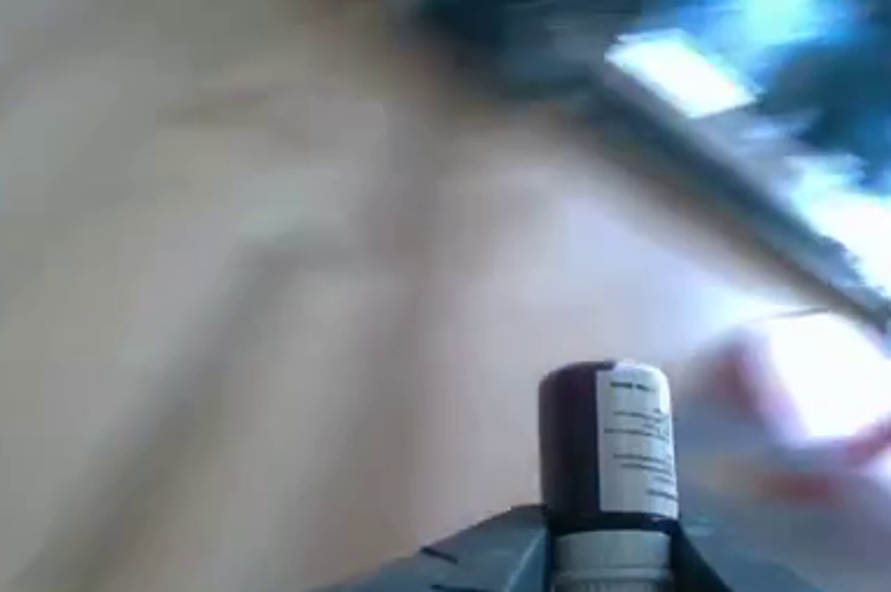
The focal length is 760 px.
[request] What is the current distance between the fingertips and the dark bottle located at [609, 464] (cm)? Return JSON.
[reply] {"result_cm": 1.5}
